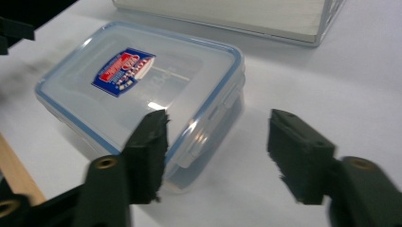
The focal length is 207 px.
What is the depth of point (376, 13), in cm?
23.9
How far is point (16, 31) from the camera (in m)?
0.31
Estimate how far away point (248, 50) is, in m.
0.26
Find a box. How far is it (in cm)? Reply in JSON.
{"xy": [146, 89], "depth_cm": 17.0}
